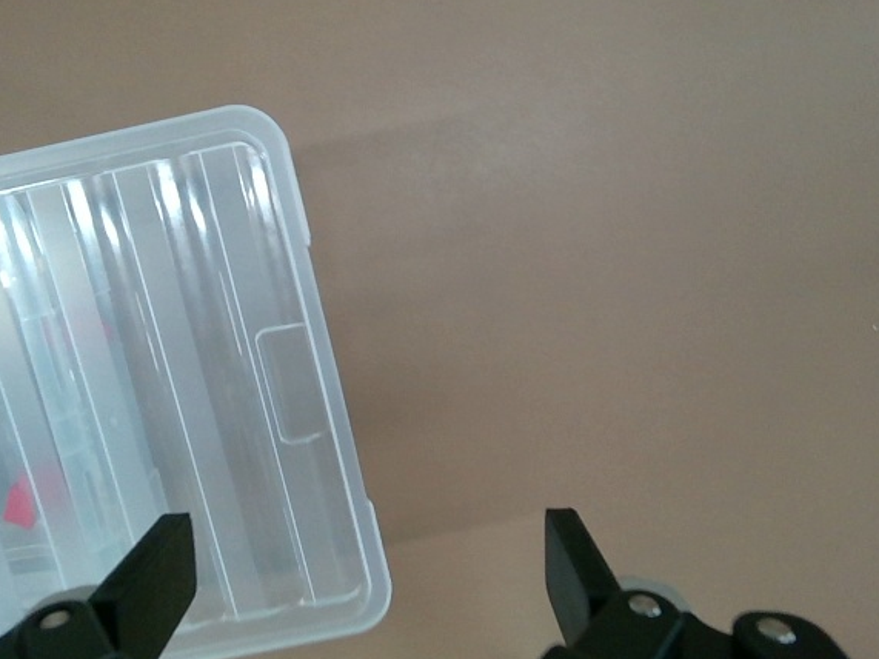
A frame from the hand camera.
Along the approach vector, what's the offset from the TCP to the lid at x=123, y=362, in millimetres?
~290 mm.

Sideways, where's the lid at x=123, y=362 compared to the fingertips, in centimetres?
20.5 cm to the left.

